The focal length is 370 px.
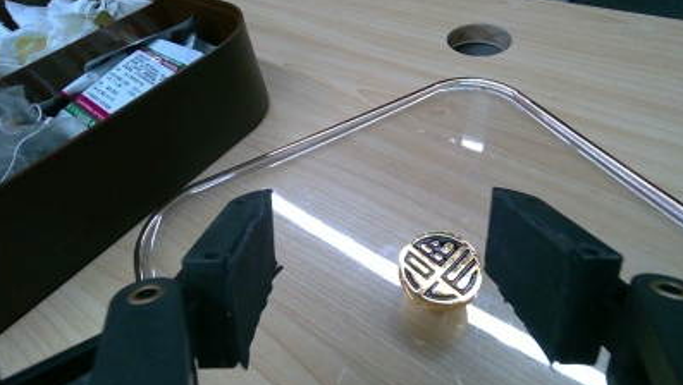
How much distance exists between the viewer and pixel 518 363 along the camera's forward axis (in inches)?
5.92

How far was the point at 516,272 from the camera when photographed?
0.087 m

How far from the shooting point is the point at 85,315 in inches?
7.38

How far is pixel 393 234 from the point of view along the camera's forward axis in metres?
0.195

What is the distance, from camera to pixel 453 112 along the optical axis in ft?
0.813

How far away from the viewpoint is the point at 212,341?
71 millimetres

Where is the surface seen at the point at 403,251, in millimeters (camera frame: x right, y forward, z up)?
(26, 154, -25)

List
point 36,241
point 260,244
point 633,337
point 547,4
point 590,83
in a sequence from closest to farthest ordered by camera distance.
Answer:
point 633,337, point 260,244, point 36,241, point 590,83, point 547,4

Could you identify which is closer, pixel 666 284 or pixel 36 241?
pixel 666 284

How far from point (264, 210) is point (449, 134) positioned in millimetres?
173

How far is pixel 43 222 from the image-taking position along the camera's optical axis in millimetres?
178

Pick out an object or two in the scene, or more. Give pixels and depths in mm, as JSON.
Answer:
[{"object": "gold knob", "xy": [441, 268], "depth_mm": 148}]

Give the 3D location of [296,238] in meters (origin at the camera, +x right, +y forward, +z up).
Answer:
(-0.024, 0.201, -0.024)

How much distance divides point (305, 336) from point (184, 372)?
125mm

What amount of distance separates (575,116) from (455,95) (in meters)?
0.076

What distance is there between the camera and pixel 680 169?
0.198m

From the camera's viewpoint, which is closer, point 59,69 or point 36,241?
point 36,241

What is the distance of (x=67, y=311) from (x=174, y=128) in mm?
108
